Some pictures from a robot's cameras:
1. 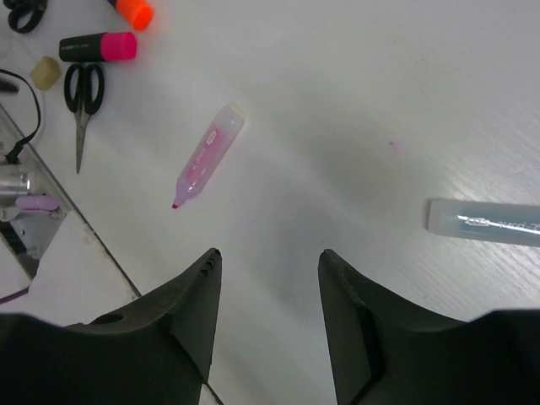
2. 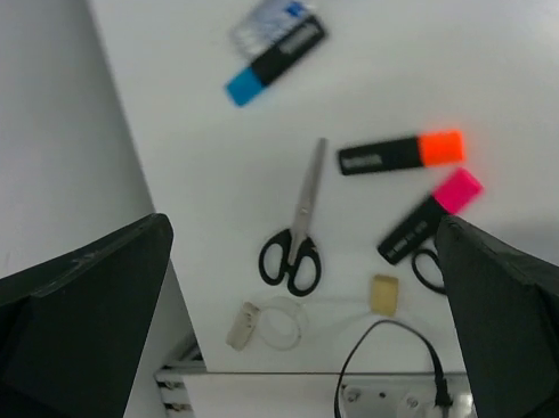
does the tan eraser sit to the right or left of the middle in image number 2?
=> right
